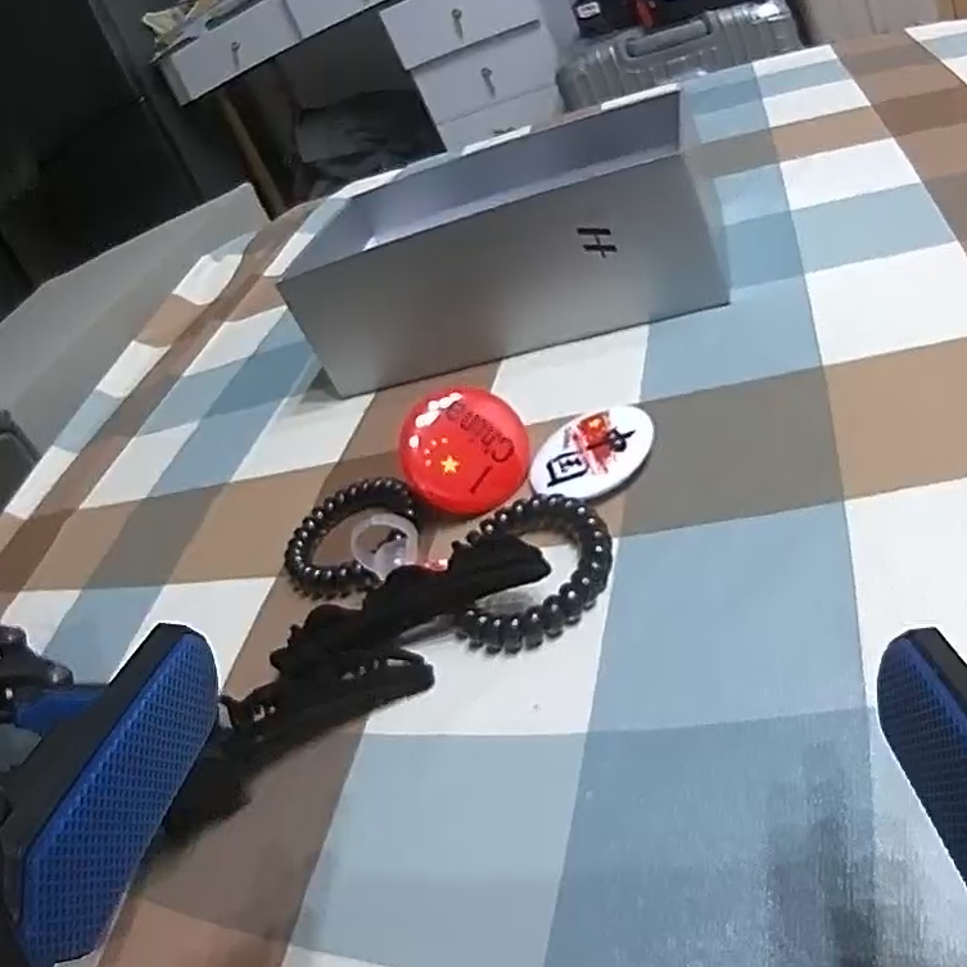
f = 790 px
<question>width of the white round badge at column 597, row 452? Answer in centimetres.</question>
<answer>About 4.1 centimetres</answer>
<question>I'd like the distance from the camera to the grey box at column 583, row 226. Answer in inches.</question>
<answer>About 11.3 inches</answer>
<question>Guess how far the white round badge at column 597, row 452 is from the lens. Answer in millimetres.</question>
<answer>About 244 millimetres</answer>
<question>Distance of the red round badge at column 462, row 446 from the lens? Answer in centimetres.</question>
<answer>About 25.4 centimetres</answer>
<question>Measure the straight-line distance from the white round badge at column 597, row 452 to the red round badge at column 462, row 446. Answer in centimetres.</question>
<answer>About 4.4 centimetres</answer>
